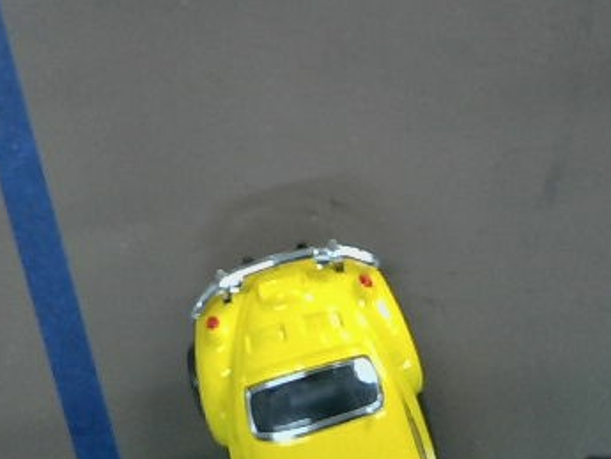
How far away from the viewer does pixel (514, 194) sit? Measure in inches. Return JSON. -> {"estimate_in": 7.3}
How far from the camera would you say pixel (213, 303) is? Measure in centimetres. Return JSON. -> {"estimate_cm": 17.6}
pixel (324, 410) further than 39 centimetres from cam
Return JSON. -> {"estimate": false}
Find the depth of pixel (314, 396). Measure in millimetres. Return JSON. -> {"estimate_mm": 157}
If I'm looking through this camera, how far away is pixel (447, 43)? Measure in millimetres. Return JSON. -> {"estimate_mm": 176}
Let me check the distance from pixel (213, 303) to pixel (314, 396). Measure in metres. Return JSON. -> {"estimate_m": 0.032}
